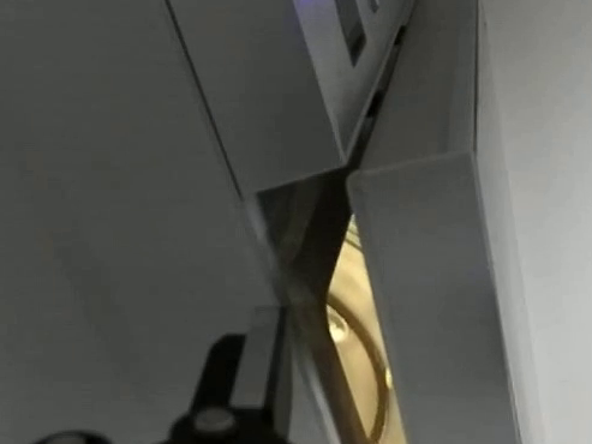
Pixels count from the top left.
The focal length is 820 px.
Which is more close to camera, the surface at (573, 205) or the microwave door seen at (438, 322)?
microwave door seen at (438, 322)
Which is more close to camera, the surface at (114, 241) or the surface at (537, 300)?
surface at (114, 241)
What is the distance between the camera and the surface at (509, 437)? [centimetres]
18.9
Estimate the camera's range to the surface at (184, 378). [centimetres]
19.2
Quick check: how far is the microwave door seen at (438, 322) from the surface at (18, 307)? [centimetres]
9.5
camera to the surface at (18, 307) distance pls
[centimetres]
19.2
